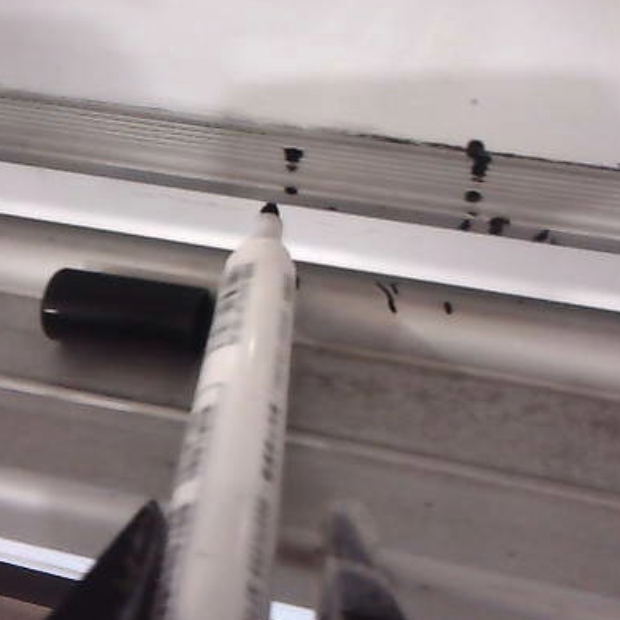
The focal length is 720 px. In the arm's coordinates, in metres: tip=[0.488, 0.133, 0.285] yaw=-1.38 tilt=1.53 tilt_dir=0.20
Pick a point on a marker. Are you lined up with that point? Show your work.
Marker: at (237, 416)
Spot straight below the gripper: (238, 527)
Offset right in the picture ≈ 0.001 m
Offset up in the picture ≈ 0.008 m
Picture right, in the arm's axes = (cos(yaw), sin(yaw)) = (cos(-1.38), sin(-1.38)) = (0.190, -0.982)
Picture up, in the arm's axes = (-sin(yaw), cos(yaw)) = (0.982, 0.190)
Move = offset right * picture right + offset up * picture up = 0.001 * (0.190, -0.982) + 0.008 * (0.982, 0.190) = (0.008, 0.001) m
Target = tip + move = (0.488, 0.133) + (0.008, 0.001) = (0.496, 0.134) m
Length of the move = sqrt(0.008^2 + 0.001^2) = 0.008 m
Lined up (within 0.02 m)? 0.008 < 0.02, so yes
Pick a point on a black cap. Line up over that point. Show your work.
Black cap: at (126, 305)
Spot straight below the gripper: (238, 527)
Offset right in the picture ≈ -0.029 m
Offset up in the picture ≈ 0.056 m
Picture right, in the arm's axes = (cos(yaw), sin(yaw)) = (cos(-1.38), sin(-1.38)) = (0.190, -0.982)
Picture up, in the arm's axes = (-sin(yaw), cos(yaw)) = (0.982, 0.190)
Move = offset right * picture right + offset up * picture up = -0.029 * (0.190, -0.982) + 0.056 * (0.982, 0.190) = (0.049, 0.039) m
Target = tip + move = (0.488, 0.133) + (0.049, 0.039) = (0.537, 0.172) m
Length of the move = sqrt(0.049^2 + 0.039^2) = 0.063 m
Lined up to begin with (within 0.02 m)? 0.063 >= 0.02, so no
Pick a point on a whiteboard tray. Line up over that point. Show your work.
Whiteboard tray: at (551, 394)
Spot straight below the gripper: (238, 527)
Offset right in the picture ≈ 0.054 m
Offset up in the picture ≈ 0.042 m
Picture right, in the arm's axes = (cos(yaw), sin(yaw)) = (cos(-1.38), sin(-1.38)) = (0.190, -0.982)
Picture up, in the arm's axes = (-sin(yaw), cos(yaw)) = (0.982, 0.190)
Move = offset right * picture right + offset up * picture up = 0.054 * (0.190, -0.982) + 0.042 * (0.982, 0.190) = (0.052, -0.045) m
Target = tip + move = (0.488, 0.133) + (0.052, -0.045) = (0.540, 0.088) m
Length of the move = sqrt(0.052^2 + (-0.045)^2) = 0.069 m
Lined up to begin with (within 0.02 m)? 0.069 >= 0.02, so no
